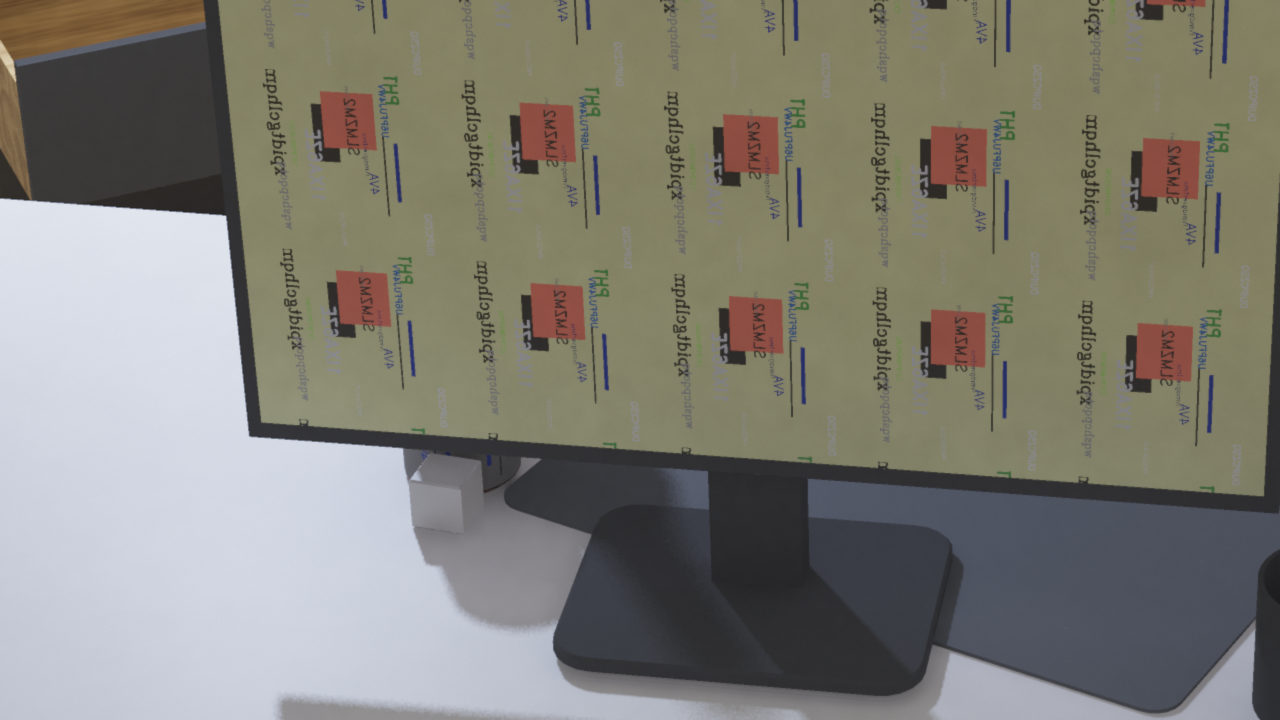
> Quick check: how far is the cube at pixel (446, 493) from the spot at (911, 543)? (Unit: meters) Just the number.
0.29
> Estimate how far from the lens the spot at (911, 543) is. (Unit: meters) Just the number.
2.37
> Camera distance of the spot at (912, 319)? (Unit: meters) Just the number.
2.21
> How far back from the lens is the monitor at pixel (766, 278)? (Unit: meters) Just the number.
2.22
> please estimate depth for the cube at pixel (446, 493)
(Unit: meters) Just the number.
2.41
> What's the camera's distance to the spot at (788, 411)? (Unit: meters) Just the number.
2.26
